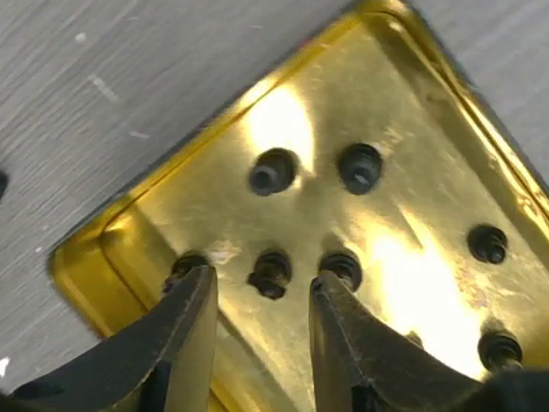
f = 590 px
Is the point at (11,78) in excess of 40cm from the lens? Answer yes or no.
No

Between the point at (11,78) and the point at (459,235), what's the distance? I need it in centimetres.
roughly 21.6cm

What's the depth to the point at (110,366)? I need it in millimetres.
Somewhere near 85mm.

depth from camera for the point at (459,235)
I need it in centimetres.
Close to 25.1cm.

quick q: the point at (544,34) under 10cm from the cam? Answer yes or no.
No

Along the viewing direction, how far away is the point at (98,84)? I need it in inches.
The point at (98,84) sits about 10.6in away.

